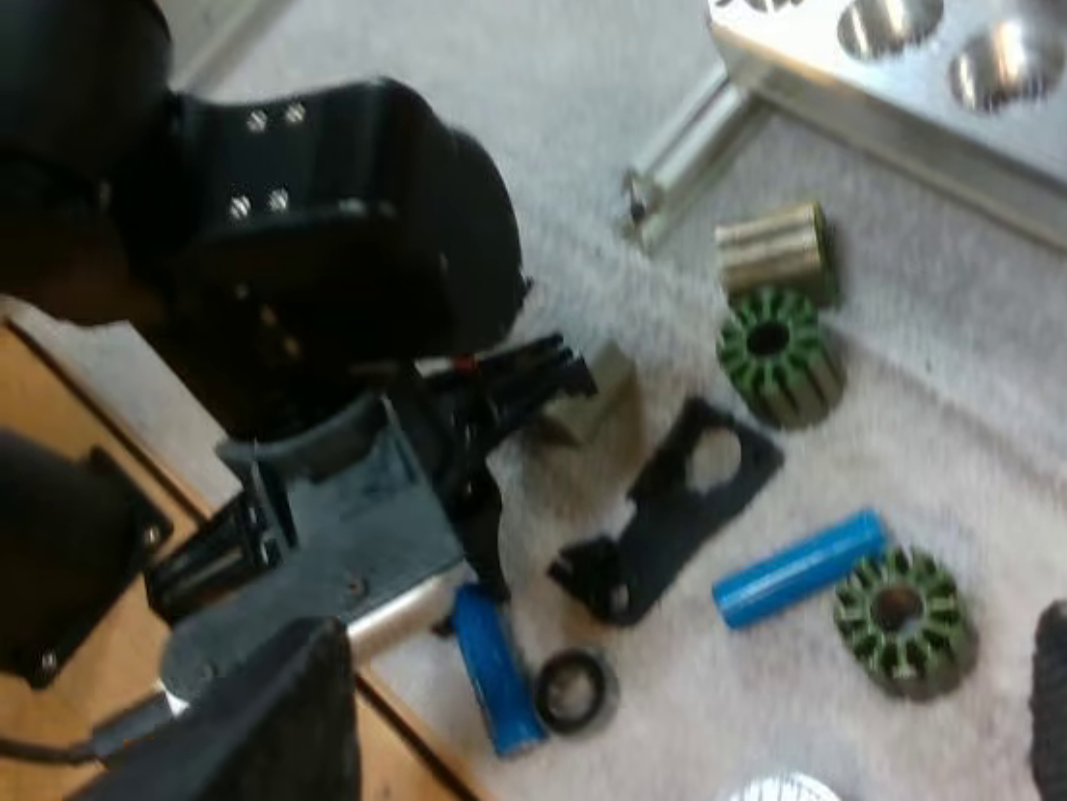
object length the blue cylinder at (x=817, y=560): 6 cm.
camera-to-blue cylinder at (x=817, y=560) distance: 40 cm.
